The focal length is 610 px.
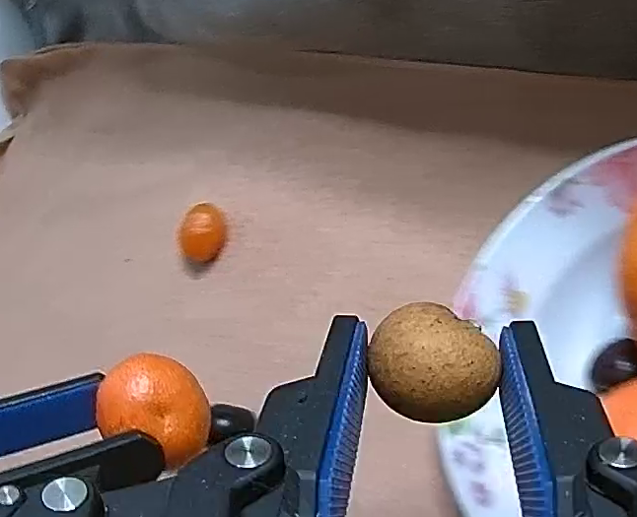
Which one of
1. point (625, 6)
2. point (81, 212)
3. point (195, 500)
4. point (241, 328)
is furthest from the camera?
point (81, 212)

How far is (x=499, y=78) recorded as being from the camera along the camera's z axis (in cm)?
26.2

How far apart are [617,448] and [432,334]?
0.143 feet

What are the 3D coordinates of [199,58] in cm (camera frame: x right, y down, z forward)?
(-8.0, -12.6, 37.5)

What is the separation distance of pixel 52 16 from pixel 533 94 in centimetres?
36.1

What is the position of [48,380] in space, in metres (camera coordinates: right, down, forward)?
(-0.165, 0.076, 0.341)

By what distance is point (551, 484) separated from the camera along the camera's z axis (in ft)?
0.242

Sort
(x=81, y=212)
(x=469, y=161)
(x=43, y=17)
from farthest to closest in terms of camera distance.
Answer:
(x=43, y=17) > (x=81, y=212) > (x=469, y=161)

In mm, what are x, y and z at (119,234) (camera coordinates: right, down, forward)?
(-120, -12, 353)

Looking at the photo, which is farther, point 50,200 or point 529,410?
point 50,200

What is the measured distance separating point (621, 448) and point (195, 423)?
0.132 metres

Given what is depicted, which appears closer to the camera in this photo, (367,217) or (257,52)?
(367,217)

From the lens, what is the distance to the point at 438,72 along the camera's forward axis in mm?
280

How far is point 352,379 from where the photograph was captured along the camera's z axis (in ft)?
0.334

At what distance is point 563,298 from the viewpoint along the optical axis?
0.208 metres

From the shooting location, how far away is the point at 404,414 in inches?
4.61

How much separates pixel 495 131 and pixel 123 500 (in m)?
0.224

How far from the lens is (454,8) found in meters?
0.212

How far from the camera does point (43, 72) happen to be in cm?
44.0

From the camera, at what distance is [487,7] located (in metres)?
0.204

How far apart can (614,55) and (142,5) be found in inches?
11.55

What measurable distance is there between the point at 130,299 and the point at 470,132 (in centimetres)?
20.3

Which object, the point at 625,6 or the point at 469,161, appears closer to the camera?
the point at 625,6
